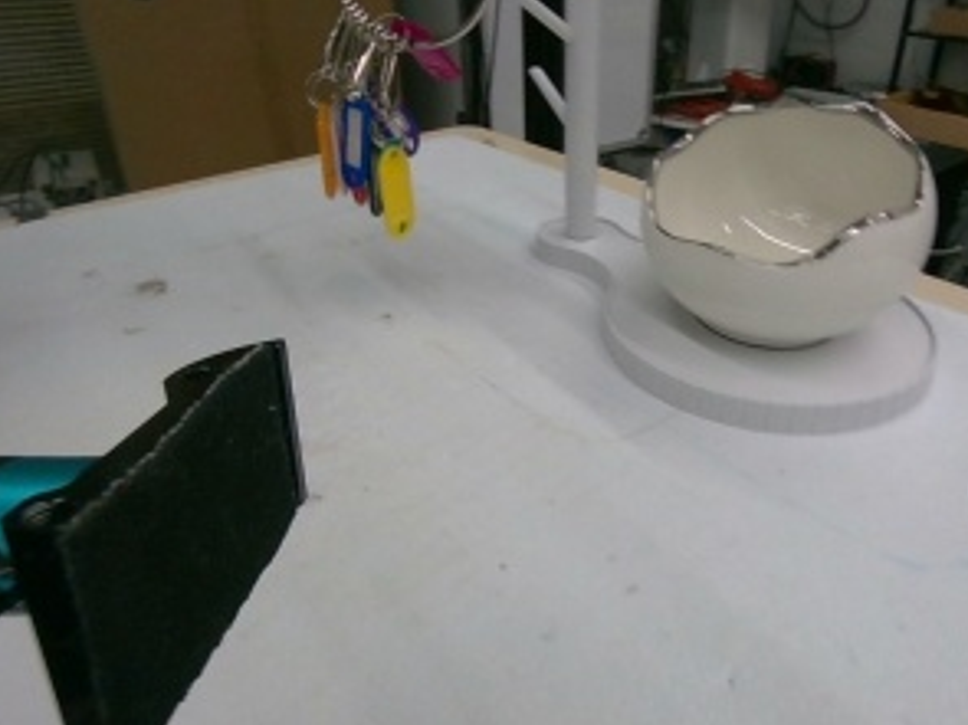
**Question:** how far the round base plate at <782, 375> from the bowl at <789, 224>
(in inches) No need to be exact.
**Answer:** Straight line: 4 inches.

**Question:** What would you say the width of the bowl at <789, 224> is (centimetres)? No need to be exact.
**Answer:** About 13 centimetres, judging by the image.

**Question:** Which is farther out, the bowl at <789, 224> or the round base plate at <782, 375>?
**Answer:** I'd go with the bowl.

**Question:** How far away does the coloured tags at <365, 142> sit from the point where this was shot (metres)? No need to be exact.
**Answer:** It's roughly 0.35 metres from the lens.

